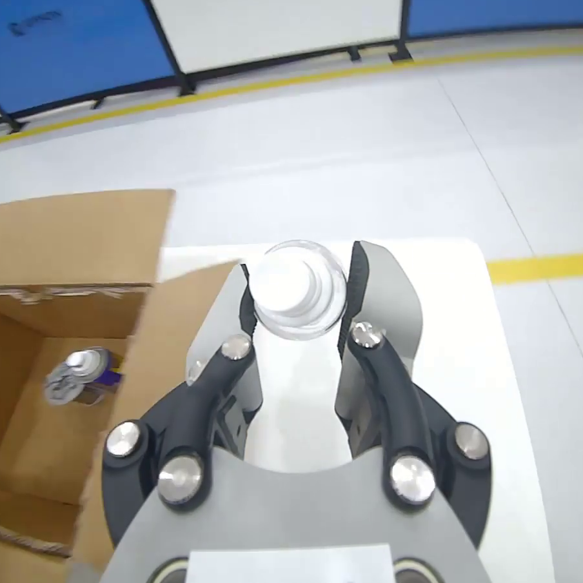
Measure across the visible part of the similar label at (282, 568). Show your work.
True size ≈ 3.5 cm
Edges: (187, 568), (393, 568)
Size in pixels = 393 − 187 = 206 px
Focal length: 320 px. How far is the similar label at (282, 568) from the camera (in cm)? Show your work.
Distance from the camera = focal length × true size / size in pixels = 320 × 3.5 / 206 = 5.4 cm
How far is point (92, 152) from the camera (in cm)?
190.7
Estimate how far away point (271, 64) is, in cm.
208.9
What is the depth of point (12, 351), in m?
0.445
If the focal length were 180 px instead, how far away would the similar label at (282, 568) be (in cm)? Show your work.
Distance from the camera = focal length × true size / size in pixels = 180 × 3.5 / 206 = 3.1 cm
